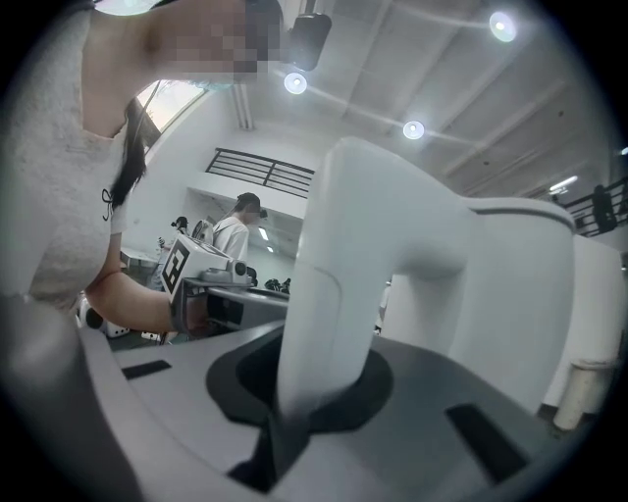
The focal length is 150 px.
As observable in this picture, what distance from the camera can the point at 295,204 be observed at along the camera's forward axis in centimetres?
283.4

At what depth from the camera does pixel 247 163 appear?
2.869 metres

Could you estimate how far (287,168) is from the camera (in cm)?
300.2

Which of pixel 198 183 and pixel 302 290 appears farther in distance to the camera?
pixel 198 183

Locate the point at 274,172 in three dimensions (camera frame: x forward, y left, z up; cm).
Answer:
(294.1, 85.6, 166.1)

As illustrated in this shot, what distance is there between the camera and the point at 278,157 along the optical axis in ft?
9.853

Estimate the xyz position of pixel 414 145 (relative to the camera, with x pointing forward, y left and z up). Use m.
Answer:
(3.259, -2.893, 2.969)

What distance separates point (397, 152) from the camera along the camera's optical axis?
333.1 cm

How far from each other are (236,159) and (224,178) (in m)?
0.592

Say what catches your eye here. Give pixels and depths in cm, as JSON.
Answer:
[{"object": "handle", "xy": [334, 295], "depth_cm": 5.1}]

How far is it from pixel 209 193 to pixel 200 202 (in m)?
0.641

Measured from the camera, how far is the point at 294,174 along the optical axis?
2985mm

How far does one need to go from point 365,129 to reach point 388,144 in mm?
726

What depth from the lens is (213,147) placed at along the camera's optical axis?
261.1cm

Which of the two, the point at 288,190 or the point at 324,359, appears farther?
the point at 288,190

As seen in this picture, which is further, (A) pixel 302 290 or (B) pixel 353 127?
(B) pixel 353 127

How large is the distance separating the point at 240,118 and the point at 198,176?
1.778 meters

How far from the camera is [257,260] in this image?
17.194 feet
